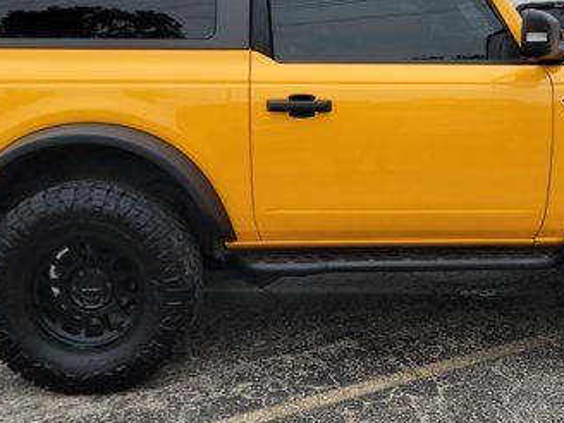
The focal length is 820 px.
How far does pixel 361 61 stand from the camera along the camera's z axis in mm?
3258

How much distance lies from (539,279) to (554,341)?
902 millimetres

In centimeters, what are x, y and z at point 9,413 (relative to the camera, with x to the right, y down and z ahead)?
(-103, 76, 334)

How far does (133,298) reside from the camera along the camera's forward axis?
3421mm

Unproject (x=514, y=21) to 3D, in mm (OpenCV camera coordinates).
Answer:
(967, -787, 3265)

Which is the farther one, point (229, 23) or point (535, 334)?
point (535, 334)

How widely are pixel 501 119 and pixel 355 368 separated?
4.08 feet

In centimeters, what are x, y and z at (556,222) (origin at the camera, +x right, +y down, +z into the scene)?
(114, 5, 332)

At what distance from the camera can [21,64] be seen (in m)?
3.24

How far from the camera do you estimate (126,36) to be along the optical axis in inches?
130

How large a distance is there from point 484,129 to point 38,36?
1.80m

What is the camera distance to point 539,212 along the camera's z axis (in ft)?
10.8

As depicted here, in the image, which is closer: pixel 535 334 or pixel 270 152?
pixel 270 152

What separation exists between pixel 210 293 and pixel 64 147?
63.7 inches

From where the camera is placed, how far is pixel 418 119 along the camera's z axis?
3.17 meters

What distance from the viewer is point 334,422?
3129 millimetres

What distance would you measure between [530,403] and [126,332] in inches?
63.9

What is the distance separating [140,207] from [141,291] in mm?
346

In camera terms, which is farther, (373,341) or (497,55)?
(373,341)

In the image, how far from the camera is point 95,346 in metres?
3.42

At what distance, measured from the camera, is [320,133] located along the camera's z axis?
126 inches
